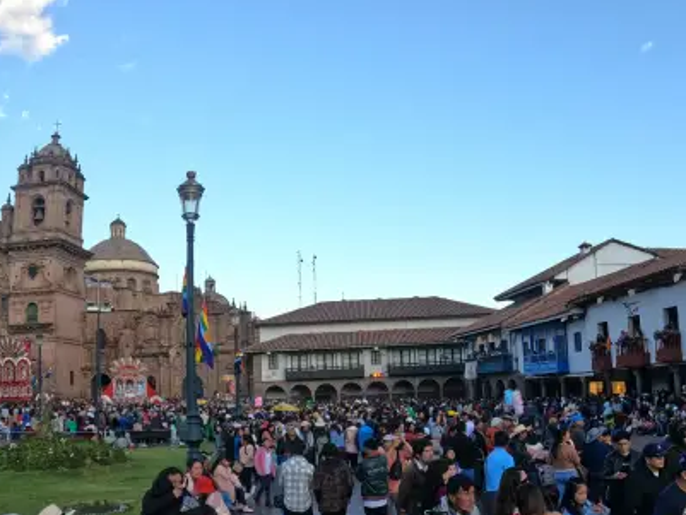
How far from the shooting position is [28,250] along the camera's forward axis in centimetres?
6441

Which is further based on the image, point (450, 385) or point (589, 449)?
point (450, 385)

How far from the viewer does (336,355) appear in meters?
56.8

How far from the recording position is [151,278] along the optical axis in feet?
248

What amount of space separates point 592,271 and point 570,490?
36.8m

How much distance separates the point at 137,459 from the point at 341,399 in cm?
3325

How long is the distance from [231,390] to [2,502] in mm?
56564

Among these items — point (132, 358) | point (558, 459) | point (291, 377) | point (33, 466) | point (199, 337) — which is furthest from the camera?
point (132, 358)

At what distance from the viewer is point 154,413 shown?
39.8 metres

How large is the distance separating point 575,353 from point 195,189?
22604mm

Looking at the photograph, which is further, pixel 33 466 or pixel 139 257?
pixel 139 257

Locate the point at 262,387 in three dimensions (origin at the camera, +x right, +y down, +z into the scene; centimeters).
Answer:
(-619, 1037, 5714)

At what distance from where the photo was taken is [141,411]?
41.7 meters

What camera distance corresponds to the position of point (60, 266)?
63.9 meters

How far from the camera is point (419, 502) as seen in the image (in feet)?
27.4

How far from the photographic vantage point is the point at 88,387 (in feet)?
215

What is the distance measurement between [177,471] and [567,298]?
30217mm

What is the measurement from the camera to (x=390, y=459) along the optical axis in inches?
451

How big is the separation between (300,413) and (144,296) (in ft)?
146

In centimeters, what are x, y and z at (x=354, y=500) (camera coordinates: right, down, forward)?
(29, 561, 1622)

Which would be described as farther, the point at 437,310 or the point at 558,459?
the point at 437,310

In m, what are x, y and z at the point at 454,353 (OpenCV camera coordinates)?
(8.90, 7.70, 56.36)

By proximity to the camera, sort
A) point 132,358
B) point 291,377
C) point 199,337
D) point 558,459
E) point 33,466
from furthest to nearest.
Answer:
point 132,358 > point 291,377 > point 33,466 > point 199,337 > point 558,459
